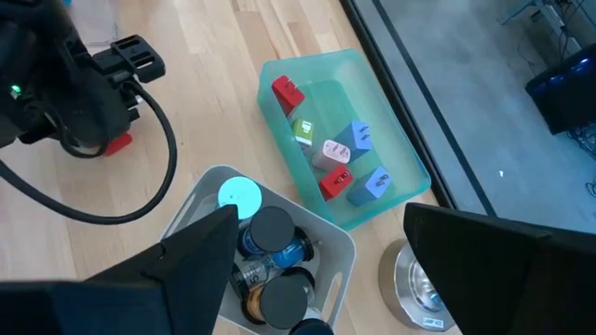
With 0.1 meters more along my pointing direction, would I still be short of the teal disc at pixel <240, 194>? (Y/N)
Y.
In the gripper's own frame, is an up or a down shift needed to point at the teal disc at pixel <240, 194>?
Down.
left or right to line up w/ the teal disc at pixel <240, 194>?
Left.
